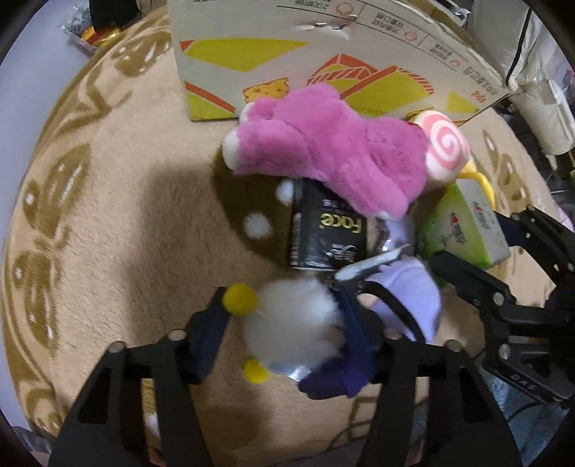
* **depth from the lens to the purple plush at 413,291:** 10 cm.
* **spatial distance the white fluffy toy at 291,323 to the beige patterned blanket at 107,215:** 14 cm.
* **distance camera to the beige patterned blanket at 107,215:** 12 cm.
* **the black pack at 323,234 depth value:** 12 cm.
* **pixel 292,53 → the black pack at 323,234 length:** 10 cm.
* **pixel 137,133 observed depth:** 13 cm.
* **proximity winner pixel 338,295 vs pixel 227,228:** Pixel 338,295.
